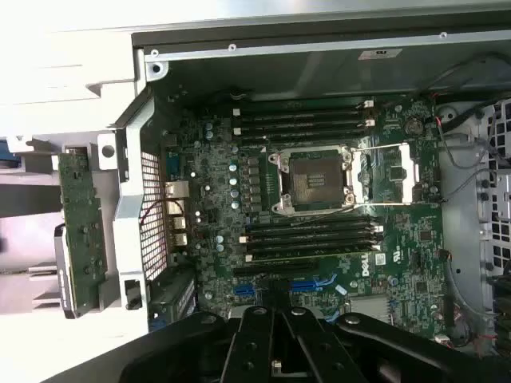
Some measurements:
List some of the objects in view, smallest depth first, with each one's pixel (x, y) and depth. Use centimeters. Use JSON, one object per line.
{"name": "green circuit board", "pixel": [85, 266], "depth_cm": 30.9}
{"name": "green circuit board", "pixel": [236, 183], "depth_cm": 34.8}

